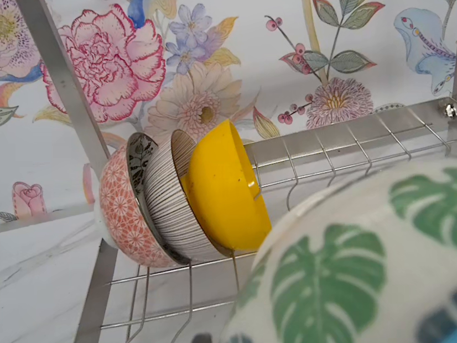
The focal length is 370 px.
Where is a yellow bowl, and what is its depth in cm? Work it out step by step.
Location: (223, 190)
Endpoints: (202, 139), (246, 250)
Size in pixels = √((246 - 202)² + (250 - 139)²) = 119 px
Real size ≈ 8.9 cm
Depth = focal length · real size / size in pixels = 370 · 8.9 / 119 = 27.7 cm
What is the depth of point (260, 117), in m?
0.50
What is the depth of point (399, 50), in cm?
47.5
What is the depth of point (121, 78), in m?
0.46
